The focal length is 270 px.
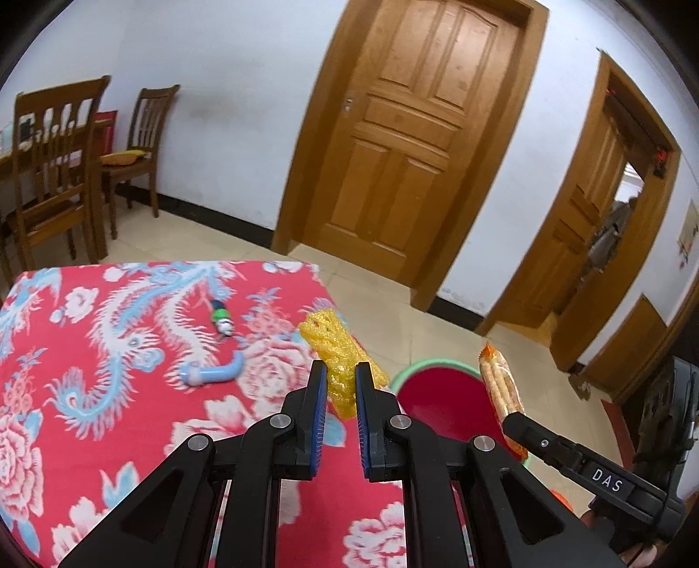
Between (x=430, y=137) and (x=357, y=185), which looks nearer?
(x=430, y=137)

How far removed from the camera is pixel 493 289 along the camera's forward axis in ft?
4.477

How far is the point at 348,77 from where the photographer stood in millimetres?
1102

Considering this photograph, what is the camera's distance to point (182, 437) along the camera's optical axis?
0.610 feet

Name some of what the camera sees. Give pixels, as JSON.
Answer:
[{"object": "yellow foam net", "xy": [338, 350]}]

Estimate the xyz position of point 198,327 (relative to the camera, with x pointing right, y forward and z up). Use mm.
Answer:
(-175, 292, -34)

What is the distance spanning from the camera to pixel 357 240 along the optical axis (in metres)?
1.631

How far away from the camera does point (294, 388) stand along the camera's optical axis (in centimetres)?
27.3

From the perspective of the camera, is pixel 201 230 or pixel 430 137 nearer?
pixel 430 137

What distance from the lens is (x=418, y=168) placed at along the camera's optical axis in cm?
132.8

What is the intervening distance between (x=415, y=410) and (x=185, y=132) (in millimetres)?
1860

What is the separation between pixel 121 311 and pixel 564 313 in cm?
268.1

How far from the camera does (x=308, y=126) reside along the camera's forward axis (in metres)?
1.138

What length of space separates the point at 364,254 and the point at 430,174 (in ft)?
2.090

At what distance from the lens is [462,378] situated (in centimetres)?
41.7

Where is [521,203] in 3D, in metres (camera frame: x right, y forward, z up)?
(0.893, 1.080, 0.479)

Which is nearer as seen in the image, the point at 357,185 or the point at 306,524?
the point at 306,524

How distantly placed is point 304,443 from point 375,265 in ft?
5.420
